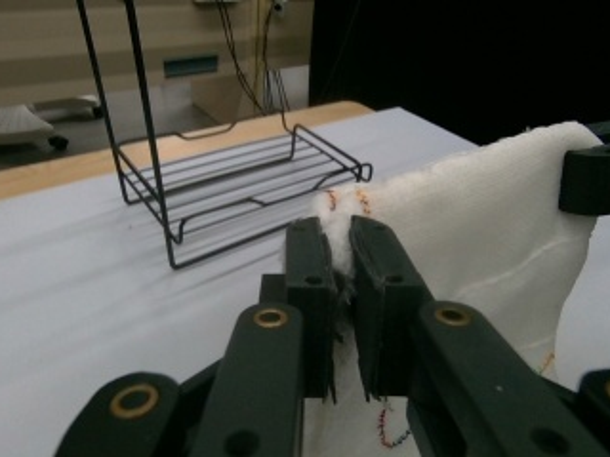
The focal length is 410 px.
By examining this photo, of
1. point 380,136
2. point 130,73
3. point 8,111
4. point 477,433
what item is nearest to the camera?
point 477,433

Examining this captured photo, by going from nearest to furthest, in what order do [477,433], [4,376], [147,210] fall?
[477,433] < [4,376] < [147,210]

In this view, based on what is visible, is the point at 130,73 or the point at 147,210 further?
the point at 130,73

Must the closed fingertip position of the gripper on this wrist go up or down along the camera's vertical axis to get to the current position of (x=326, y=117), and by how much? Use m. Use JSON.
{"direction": "up", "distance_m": 0.180}

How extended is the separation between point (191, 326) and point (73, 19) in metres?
1.29

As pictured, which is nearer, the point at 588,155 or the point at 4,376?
the point at 588,155

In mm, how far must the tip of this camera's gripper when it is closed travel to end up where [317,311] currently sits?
39

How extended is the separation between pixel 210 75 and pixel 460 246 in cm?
160.5

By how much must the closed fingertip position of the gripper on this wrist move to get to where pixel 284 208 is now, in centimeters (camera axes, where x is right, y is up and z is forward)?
(-2.6, 2.6, 29.1)

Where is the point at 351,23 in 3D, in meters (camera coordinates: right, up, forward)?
(0.156, 0.688, 1.384)

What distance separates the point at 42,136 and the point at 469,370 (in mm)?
1878

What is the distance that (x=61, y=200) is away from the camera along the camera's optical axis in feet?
1.23

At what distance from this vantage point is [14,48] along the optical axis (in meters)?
1.14

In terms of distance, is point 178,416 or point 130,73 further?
point 130,73

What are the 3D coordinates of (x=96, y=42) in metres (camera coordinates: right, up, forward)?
(-0.652, 0.581, 1.258)

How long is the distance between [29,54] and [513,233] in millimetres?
1446

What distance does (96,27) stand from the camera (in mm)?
1237

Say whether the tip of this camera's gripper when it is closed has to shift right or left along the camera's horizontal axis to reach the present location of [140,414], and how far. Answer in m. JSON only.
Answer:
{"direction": "left", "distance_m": 0.028}

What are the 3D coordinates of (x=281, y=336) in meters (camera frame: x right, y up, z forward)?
(-0.004, -0.017, 0.064)

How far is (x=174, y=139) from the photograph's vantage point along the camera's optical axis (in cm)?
52.7

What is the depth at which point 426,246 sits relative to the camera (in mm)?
113

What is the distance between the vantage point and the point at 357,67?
1498mm

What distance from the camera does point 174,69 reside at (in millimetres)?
1458

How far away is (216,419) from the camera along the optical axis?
1.90 inches

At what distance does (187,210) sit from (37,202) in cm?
13.7

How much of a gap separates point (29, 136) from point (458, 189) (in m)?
1.84

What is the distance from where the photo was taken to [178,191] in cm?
40.7
